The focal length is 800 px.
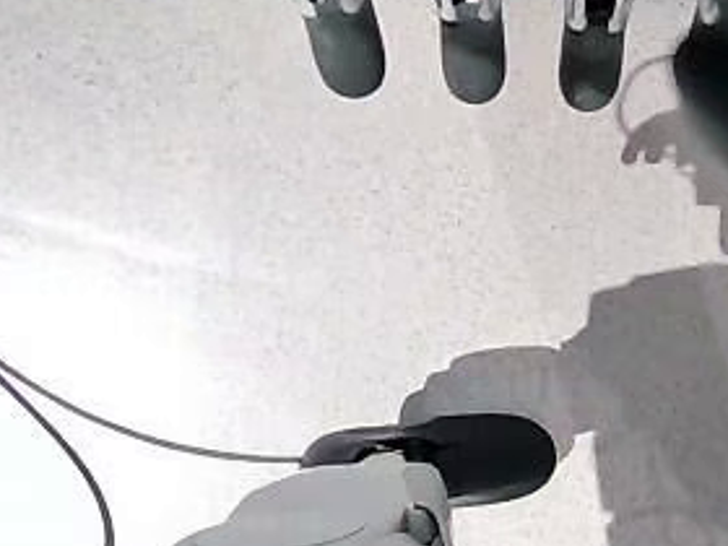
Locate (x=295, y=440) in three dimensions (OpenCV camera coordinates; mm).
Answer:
(-46, 118, 578)

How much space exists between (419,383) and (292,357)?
0.304 ft

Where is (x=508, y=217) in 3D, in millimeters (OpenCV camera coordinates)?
(113, -45, 614)

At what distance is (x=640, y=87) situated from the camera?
25.21 inches

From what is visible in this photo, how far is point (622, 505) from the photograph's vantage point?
58.9cm

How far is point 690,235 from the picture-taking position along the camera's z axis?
62.4 centimetres

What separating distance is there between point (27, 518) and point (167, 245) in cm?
19.7

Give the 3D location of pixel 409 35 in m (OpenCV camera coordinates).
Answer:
(0.038, -0.182, 0.629)

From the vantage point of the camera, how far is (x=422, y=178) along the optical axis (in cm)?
61.2

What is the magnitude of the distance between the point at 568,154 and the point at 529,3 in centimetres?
12.4

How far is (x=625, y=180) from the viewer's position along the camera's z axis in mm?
627

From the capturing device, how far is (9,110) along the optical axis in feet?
1.965

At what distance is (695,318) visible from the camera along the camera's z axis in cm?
61.3

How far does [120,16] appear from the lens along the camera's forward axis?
1.995 feet

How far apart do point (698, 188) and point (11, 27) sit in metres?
0.512

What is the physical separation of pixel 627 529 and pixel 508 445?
0.133 meters

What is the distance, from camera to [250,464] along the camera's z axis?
572 millimetres

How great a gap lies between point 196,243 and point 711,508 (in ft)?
1.435
